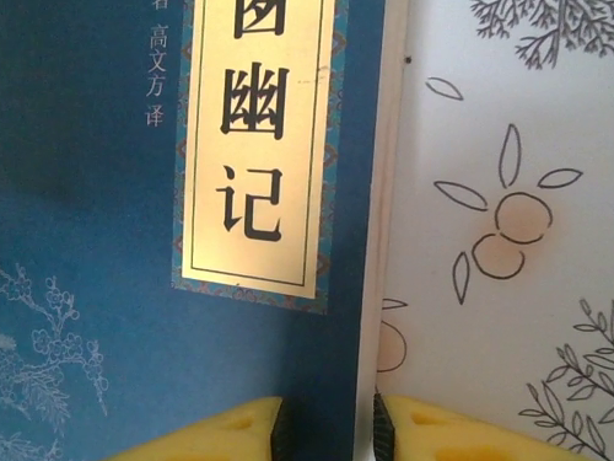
Say the depth of pixel (432,213). Reply in plain English. Answer: I'd say 90 millimeters.
So how far away from us is pixel (381,346) in this picture? Reply in plain English. Answer: About 94 millimeters from the camera.
Find the distance between pixel (366,63) and the camera. Reply in plain English. Answer: Around 85 millimeters.
Quick sanity check: pixel (147,183) more than 79 millimeters out from the camera? Answer: Yes
Depth estimate for pixel (189,360), please. Reply in plain English. Answer: That's 102 millimeters.
Looking at this photo, what's the depth of pixel (456,295)? Reply in plain English. Answer: About 89 millimeters from the camera.
